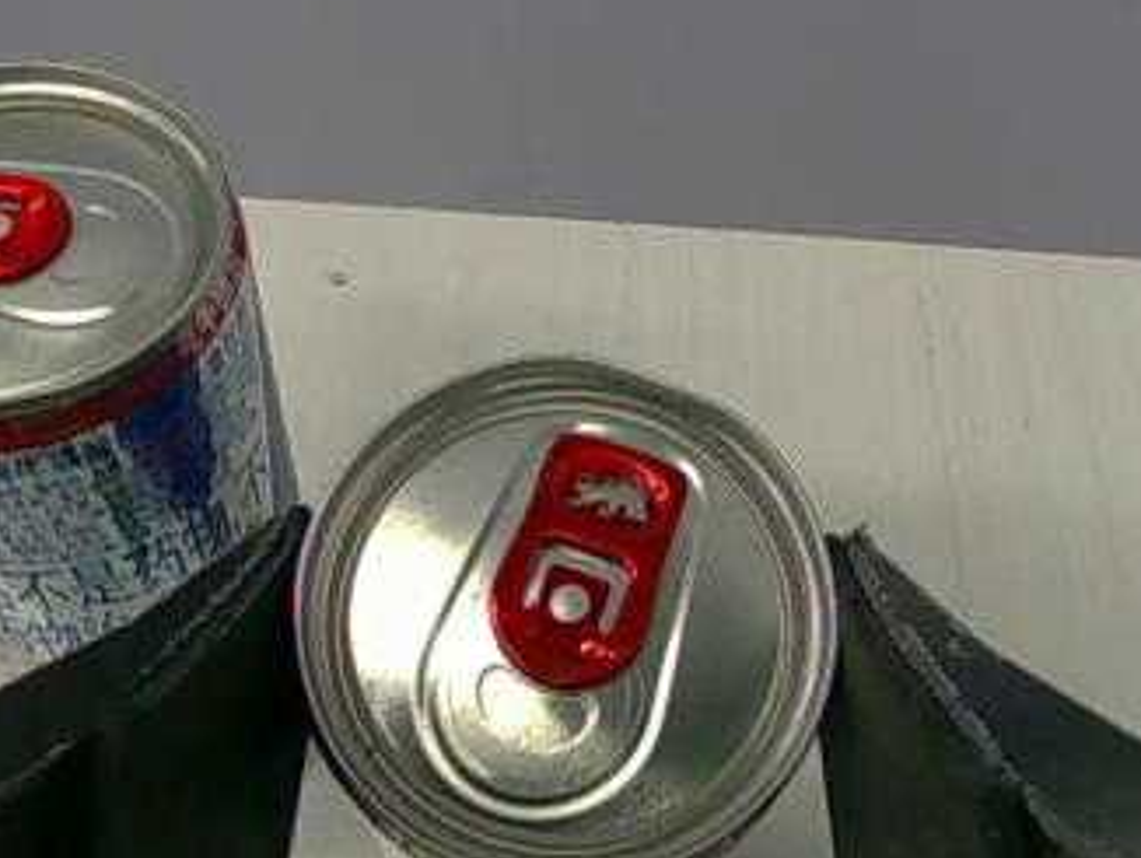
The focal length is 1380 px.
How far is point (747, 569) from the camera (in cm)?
13.3
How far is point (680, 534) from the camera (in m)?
0.13
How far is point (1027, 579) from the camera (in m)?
0.29
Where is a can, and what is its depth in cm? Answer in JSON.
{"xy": [561, 688], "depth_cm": 12.7}
